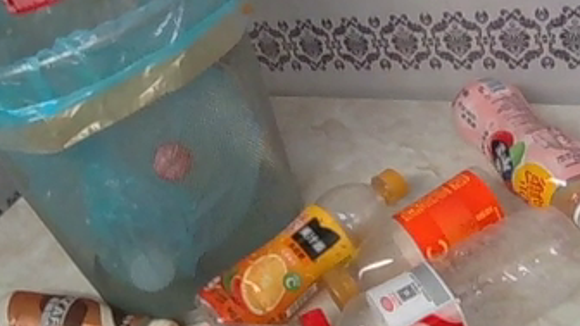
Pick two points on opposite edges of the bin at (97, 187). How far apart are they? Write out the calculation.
Real span ≈ 22.5 cm
Edge pixels: (24, 196), (246, 2)
Span in the image = √((246 - 24)² + (196 - 2)²) = 295 px
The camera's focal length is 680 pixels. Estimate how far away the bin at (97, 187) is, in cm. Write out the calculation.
Distance from the camera = focal length × real span / span in the image = 680 × 22.5 / 295 = 51.9 cm
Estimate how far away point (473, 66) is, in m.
0.732
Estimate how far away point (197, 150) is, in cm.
50.9
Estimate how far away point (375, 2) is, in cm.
73.9
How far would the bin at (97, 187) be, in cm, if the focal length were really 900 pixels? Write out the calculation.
Distance from the camera = focal length × real span / span in the image = 900 × 22.5 / 295 = 68.6 cm
